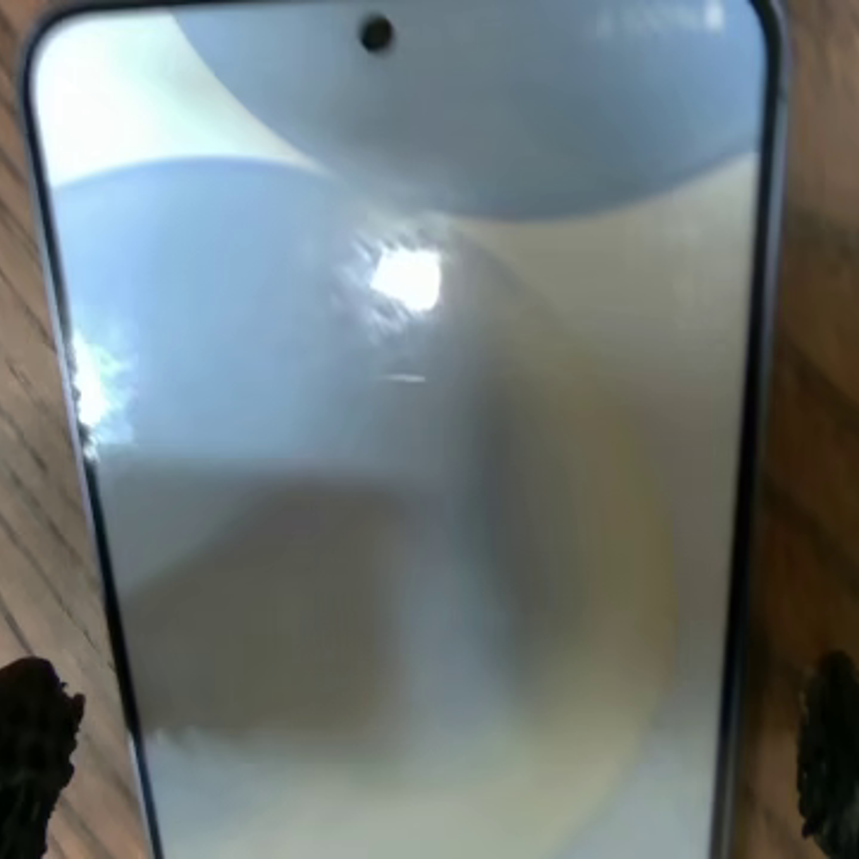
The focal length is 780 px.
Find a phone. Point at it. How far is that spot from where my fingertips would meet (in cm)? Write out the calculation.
Where the fingertips would meet: at (438, 705), depth ≈ 9.5 cm
Phone: at (409, 206), depth ≈ 7.7 cm
Ahead = object depth − fingertip depth = 7.7 − 9.5 = -1.8 cm
Right of the fingertips ≈ -0.3 cm
Down from the fingertips ≈ -5.6 cm
Total distance = √(ahead² + right² + down²) = √((-1.8)² + (-0.3)² + (-5.6)²) = 5.9 cm
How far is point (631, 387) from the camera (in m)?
0.081
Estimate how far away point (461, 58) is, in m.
0.073
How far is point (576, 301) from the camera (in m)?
0.078
